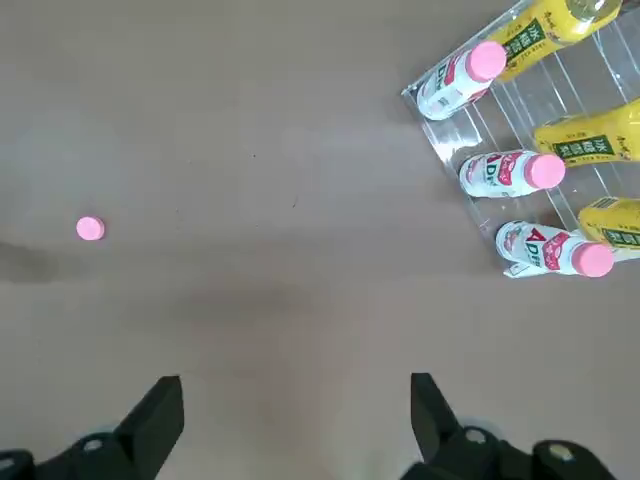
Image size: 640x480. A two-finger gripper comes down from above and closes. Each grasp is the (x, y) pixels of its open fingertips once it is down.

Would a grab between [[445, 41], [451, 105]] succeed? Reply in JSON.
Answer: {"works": false, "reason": "slips"}

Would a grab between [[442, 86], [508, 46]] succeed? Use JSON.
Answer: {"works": true}

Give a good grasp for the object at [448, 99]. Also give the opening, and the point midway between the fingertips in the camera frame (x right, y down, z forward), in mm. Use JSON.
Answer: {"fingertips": [[467, 35], [472, 104]], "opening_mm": 76, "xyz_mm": [170, -197, 441]}

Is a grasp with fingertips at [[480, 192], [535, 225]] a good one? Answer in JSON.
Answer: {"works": false, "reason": "misses"}

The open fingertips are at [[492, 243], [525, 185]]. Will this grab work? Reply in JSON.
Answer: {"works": false, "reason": "finger_hits_object"}

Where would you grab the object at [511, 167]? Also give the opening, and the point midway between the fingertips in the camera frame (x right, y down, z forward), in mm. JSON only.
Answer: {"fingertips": [[514, 202], [544, 140]], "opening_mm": 79, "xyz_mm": [246, -83, 456]}

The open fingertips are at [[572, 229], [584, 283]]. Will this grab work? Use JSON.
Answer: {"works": true}

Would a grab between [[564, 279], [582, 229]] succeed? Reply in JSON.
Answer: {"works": true}

